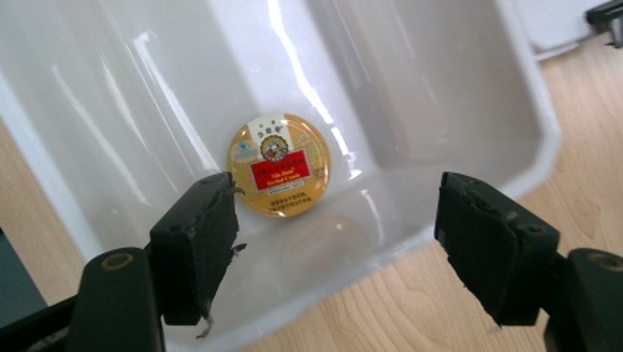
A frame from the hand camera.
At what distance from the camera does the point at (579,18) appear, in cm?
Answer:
Around 26cm.
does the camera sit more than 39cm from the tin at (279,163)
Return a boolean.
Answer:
False
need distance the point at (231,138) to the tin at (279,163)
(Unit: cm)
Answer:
Around 5cm.
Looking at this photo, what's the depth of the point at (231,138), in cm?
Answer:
Around 23cm.
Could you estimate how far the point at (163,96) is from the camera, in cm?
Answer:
Around 23cm.
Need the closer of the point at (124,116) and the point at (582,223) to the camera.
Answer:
The point at (124,116).
